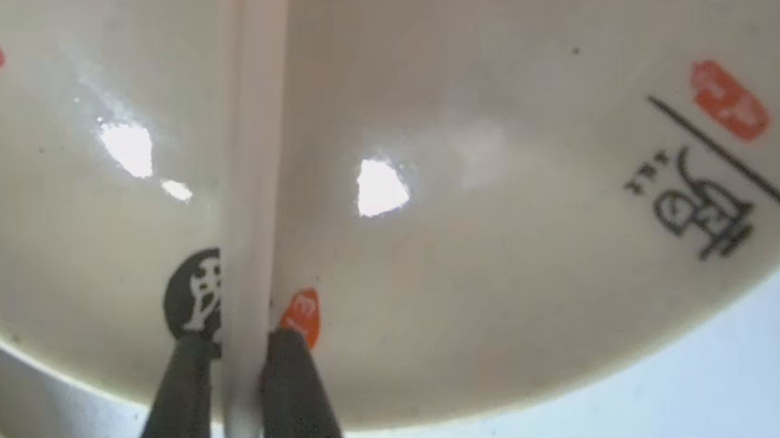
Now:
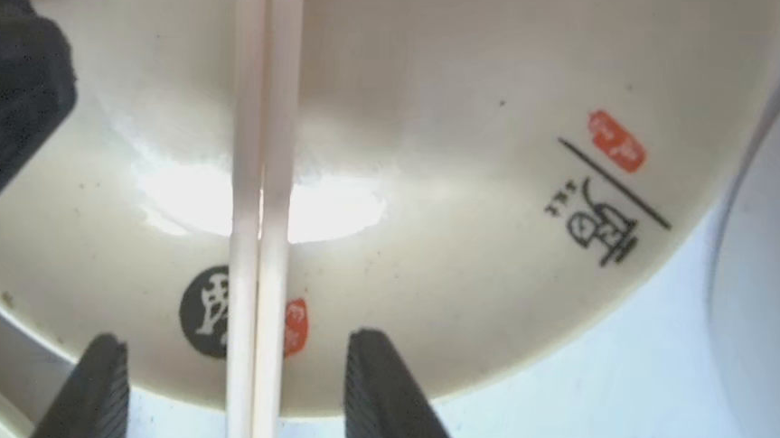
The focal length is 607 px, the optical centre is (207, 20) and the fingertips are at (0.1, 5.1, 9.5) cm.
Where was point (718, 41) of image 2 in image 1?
out of view
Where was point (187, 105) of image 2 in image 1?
[172, 52]
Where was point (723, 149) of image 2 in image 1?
out of view
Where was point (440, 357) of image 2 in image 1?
[483, 364]
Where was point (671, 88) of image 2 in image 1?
out of view
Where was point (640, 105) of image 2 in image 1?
[770, 52]
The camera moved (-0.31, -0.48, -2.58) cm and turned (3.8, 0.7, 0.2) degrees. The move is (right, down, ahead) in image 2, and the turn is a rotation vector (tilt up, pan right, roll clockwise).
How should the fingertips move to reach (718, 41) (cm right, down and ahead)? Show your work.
In image 1: out of view, so can't triangulate
Estimated depth ≈ 9.7 cm
Right of the camera = (x - centre x) × depth / focal length = (718 - 207) × 9.7 / 607 = 8.2 cm
Down from the camera = (y - centre y) × depth / focal length = (41 - 20) × 9.7 / 607 = 0.3 cm
From the fingertips = (right, down, depth) - fingertips = (8.2, 0.3, 9.7) - (0.1, 5.1, 9.5) = (8.1, -4.8, 0.2) cm
If I closed now, would that point be between the fingertips? no
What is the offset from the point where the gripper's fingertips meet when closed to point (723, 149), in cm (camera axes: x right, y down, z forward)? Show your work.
In image 1: out of view, so can't triangulate
Estimated depth ≈ 9.8 cm
Right of the camera ≈ 8.3 cm
Down from the camera ≈ 1.9 cm
From the fingertips = (right, down, depth) - fingertips = (8.3, 1.9, 9.8) - (0.1, 5.1, 9.5) = (8.2, -3.2, 0.3) cm
If I closed now, would that point be between the fingertips? no
